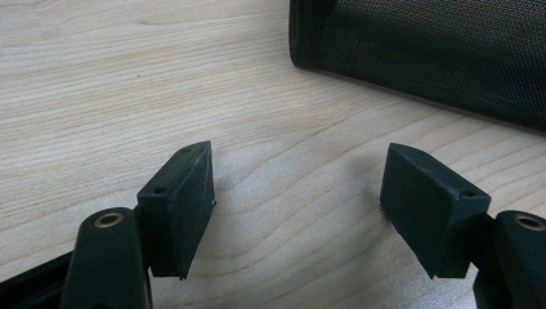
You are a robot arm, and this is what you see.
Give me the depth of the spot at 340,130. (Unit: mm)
Approx. 121 mm
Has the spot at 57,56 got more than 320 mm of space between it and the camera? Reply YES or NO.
NO
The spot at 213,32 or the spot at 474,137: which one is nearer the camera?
The spot at 474,137
